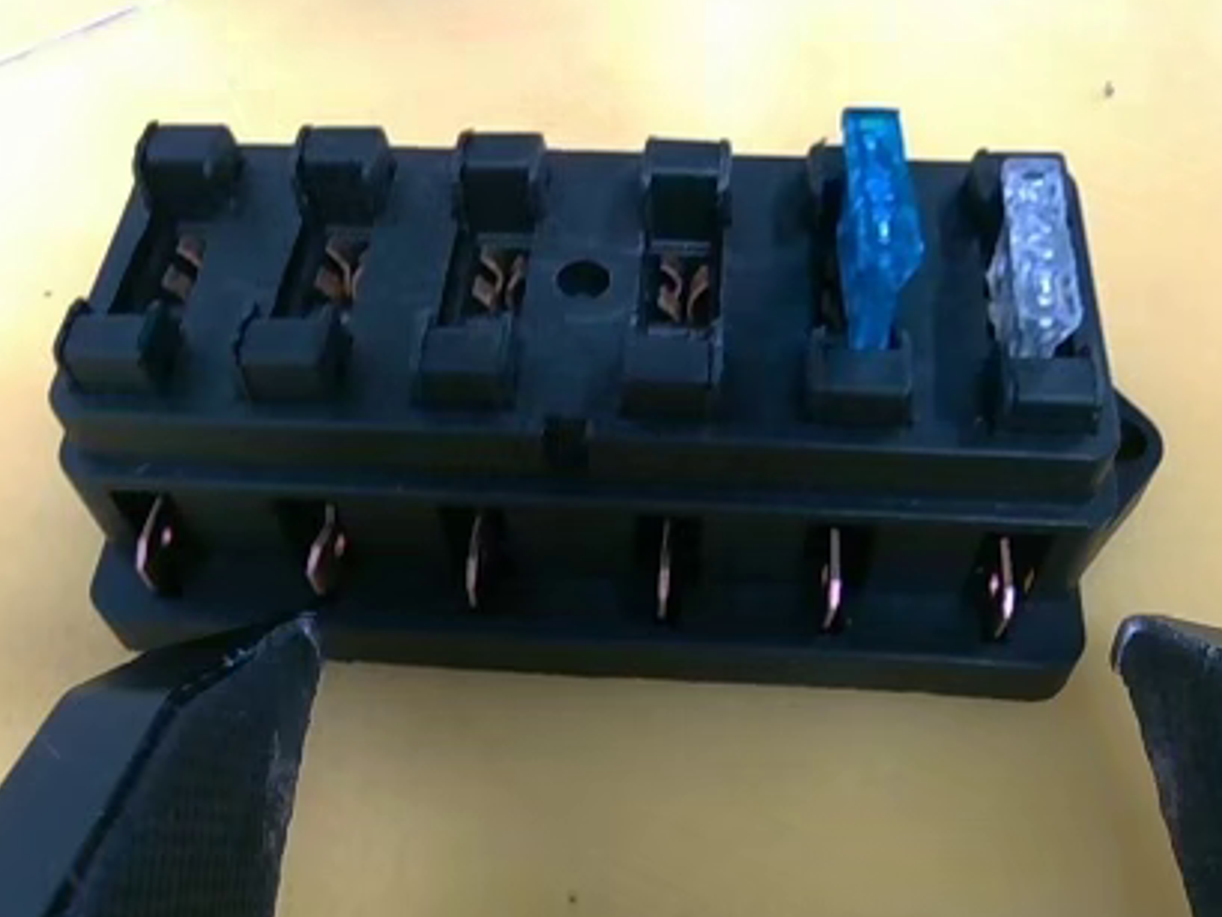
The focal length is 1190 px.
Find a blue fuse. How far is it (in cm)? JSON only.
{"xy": [879, 237], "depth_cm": 9.1}
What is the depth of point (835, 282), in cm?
10.2
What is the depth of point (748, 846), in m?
0.10
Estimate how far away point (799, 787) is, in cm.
10.7
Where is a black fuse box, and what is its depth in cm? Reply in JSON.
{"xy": [500, 401], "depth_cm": 9.5}
